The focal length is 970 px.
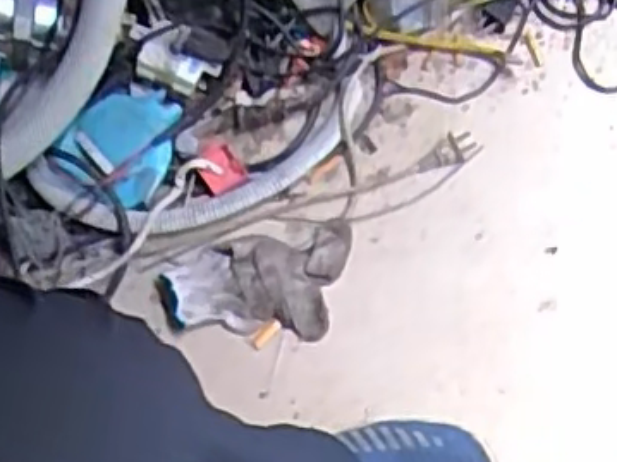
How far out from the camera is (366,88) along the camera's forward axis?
3.080 feet

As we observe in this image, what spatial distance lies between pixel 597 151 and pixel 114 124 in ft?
1.515

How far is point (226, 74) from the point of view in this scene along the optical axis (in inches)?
37.25

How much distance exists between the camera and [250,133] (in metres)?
0.931

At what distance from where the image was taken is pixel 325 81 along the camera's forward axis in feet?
3.086

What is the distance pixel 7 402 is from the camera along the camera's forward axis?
30.1 centimetres

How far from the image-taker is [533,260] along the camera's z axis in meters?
0.819

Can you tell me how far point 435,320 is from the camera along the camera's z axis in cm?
81.6

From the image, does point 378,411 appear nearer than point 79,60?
Yes

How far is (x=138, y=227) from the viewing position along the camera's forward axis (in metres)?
0.899

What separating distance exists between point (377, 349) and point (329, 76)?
0.279 meters

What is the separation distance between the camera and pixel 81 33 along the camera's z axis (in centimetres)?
100.4

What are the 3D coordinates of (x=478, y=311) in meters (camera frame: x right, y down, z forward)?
(0.145, 0.069, 0.808)

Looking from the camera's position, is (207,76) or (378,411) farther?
(207,76)

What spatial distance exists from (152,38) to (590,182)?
0.430 m

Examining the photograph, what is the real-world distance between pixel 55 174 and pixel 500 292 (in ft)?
1.367

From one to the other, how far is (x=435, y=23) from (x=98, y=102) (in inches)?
13.10

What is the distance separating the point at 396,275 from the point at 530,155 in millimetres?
163

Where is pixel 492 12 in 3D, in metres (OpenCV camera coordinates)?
(0.180, -0.212, 0.937)

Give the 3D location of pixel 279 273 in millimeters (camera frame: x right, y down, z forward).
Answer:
(-23, 37, 847)
